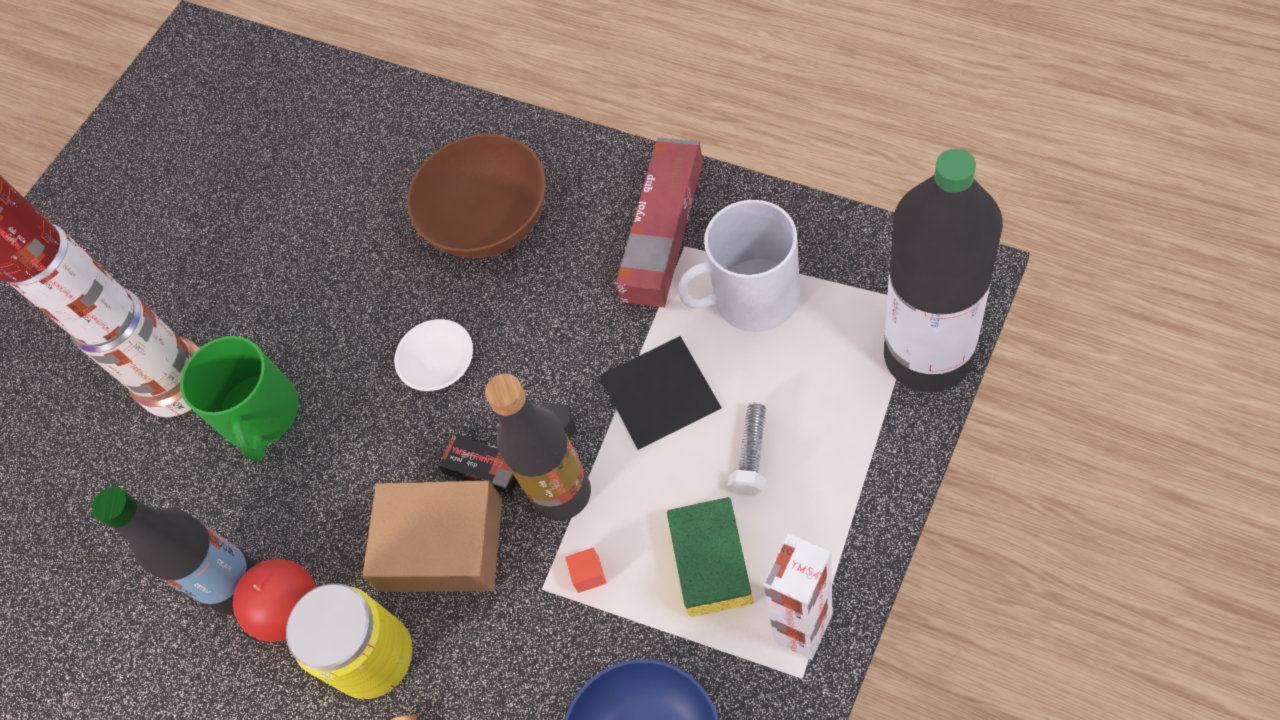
Which of these two is further from the camera: pixel (353, 621), the bowl at (433, 355)?
A) pixel (353, 621) B) the bowl at (433, 355)
B) the bowl at (433, 355)
Work out how far the can at (142, 353) is from the camera's viewpoint.
A) 1.18 m B) 0.62 m C) 0.17 m D) 0.33 m
A) 1.18 m
the depth at the jar at (349, 641)?
A) 1.00 m B) 0.50 m
A) 1.00 m
i need the depth for pixel (739, 618)
A) 1.08 m B) 0.42 m C) 0.67 m D) 1.72 m
A) 1.08 m
What is the distance between the camera and pixel (877, 43)?
A) 2.30 m B) 1.15 m
A) 2.30 m
please estimate depth for pixel (774, 167)
A) 1.03 m B) 2.20 m C) 4.71 m
B) 2.20 m
